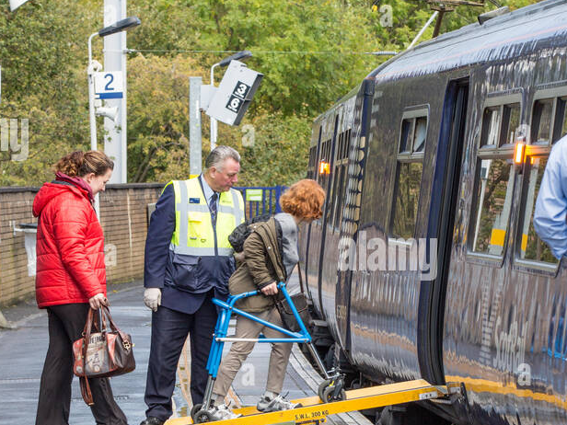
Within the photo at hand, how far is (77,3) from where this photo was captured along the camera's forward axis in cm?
4598

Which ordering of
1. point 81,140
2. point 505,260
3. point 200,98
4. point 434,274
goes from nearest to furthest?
point 505,260 < point 434,274 < point 200,98 < point 81,140

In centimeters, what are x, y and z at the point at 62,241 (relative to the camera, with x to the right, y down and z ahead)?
(-145, 19, 1125)

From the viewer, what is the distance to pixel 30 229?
27.3m

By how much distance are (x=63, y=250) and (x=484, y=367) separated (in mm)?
2996

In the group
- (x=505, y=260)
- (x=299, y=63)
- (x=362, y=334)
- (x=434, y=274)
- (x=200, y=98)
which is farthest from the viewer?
(x=299, y=63)

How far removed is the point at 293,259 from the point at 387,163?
2.52 metres

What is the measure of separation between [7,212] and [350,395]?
49.3 feet

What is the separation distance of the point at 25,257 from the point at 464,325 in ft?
61.0

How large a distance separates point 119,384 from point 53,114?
719 inches

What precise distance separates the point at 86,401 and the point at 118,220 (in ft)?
85.7

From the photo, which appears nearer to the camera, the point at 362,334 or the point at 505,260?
the point at 505,260

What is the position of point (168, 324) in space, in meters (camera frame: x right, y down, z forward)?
(-0.79, 0.78, 11.83)

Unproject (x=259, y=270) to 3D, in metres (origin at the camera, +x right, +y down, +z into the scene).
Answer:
(-0.17, 0.40, 11.58)

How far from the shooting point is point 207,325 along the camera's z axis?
12.0m

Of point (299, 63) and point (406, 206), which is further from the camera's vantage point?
point (299, 63)

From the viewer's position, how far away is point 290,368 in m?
17.5

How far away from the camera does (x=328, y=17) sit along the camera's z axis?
187 feet

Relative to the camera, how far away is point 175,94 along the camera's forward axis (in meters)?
50.0

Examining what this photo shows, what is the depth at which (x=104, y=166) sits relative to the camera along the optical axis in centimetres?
1144

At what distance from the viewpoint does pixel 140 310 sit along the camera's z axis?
27.1 metres

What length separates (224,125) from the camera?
52001 mm
